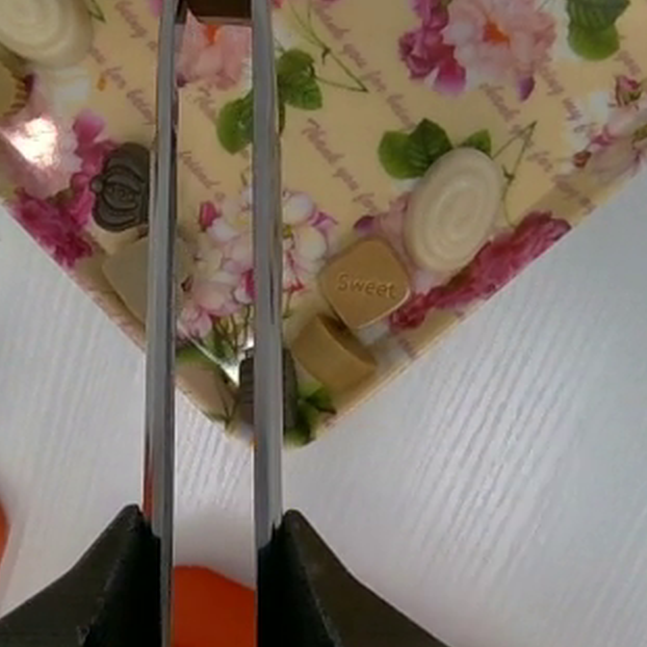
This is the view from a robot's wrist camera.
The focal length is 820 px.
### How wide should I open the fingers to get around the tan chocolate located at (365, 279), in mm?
I'd put it at 24 millimetres.

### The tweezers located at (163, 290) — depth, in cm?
It's roughly 14.1 centimetres from the lens.

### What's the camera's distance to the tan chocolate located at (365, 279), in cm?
It's about 25.5 centimetres away.

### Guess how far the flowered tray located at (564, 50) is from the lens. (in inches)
That's 9.4 inches.

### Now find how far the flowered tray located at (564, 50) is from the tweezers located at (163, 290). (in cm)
Straight line: 17.1 centimetres.

